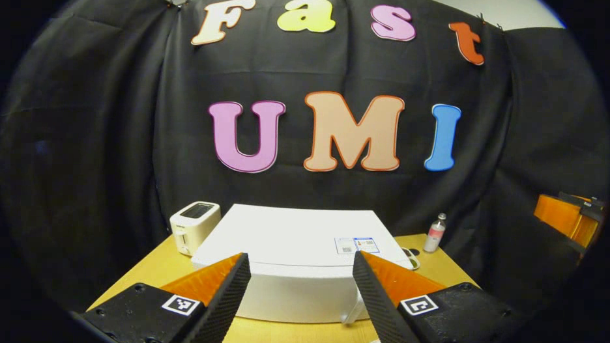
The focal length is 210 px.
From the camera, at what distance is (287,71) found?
0.648 m

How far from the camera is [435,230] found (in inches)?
23.28

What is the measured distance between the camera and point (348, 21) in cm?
58.9

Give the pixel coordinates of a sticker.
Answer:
(361, 244)

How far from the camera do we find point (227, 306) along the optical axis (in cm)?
8.5

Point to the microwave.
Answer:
(292,243)

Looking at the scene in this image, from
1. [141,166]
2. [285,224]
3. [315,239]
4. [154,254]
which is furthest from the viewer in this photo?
[141,166]

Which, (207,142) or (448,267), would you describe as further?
(207,142)

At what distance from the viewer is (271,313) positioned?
1.047ft

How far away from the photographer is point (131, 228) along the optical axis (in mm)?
606

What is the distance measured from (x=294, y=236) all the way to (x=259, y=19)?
0.890 meters

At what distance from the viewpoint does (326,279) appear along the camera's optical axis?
0.922ft

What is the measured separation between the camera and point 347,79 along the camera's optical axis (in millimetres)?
637

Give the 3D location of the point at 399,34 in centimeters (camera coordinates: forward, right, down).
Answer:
(58.8, 37.6, -60.4)

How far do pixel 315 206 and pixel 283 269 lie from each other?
1.489ft

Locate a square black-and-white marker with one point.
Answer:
(180,304)

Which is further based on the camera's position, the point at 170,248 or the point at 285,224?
the point at 170,248

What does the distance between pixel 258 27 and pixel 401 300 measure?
0.931m

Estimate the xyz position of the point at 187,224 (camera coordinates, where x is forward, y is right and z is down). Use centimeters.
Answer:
(53.5, -35.0, 18.4)

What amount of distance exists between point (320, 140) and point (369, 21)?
0.597 m
